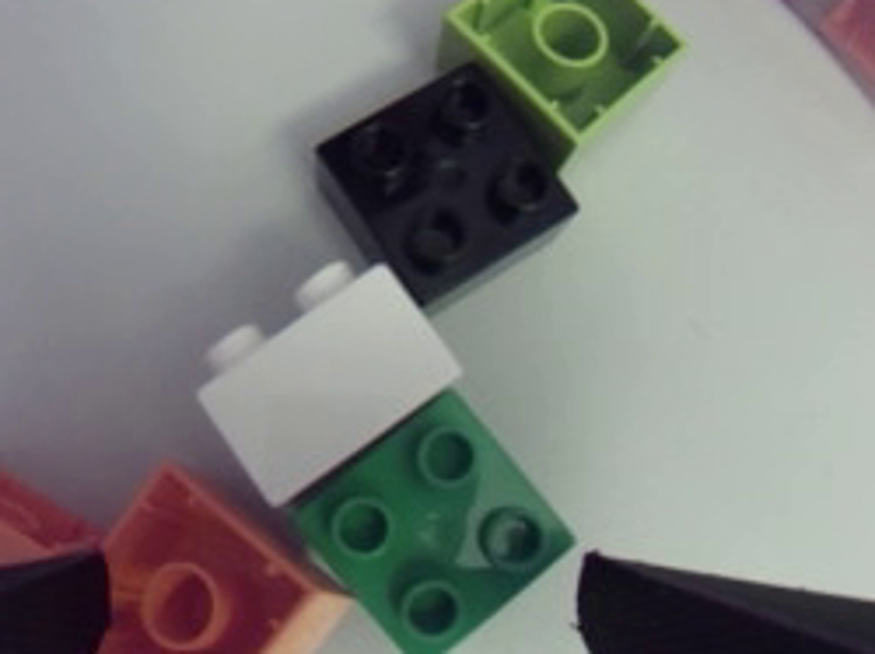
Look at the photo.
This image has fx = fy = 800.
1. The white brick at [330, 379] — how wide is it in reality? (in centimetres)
1.9 centimetres
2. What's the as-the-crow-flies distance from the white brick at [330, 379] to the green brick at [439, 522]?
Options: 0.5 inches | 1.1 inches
1.1 inches
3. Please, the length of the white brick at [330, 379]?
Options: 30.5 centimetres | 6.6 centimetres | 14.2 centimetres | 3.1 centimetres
3.1 centimetres
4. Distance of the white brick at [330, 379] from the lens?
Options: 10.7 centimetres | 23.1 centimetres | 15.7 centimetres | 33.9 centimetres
10.7 centimetres
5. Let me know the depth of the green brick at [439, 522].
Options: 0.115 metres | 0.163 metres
0.115 metres
